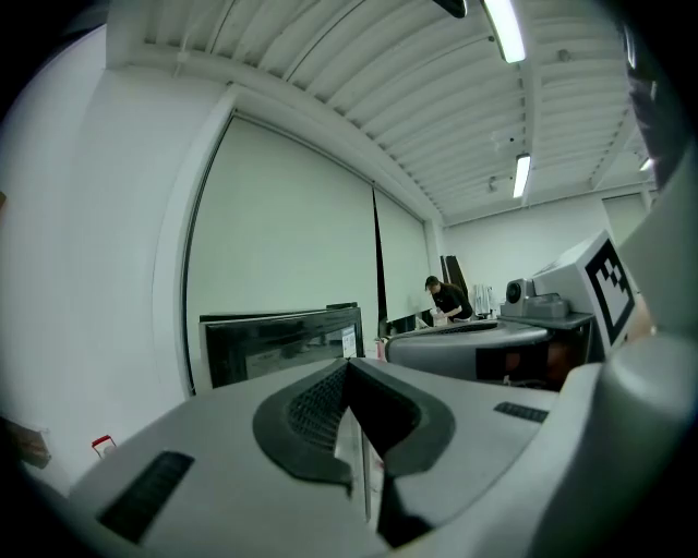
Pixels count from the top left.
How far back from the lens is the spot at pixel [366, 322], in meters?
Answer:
I'd say 1.667 meters.
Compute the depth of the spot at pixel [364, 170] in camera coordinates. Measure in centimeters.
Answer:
Roughly 189.3 centimeters.
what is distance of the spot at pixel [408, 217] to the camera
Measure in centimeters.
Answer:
278.6 centimeters, roughly.
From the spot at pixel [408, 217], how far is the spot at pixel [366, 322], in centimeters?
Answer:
211.4 centimeters or so.
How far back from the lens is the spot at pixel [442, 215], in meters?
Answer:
Approximately 3.665 meters.
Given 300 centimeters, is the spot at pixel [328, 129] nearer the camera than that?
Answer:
Yes.
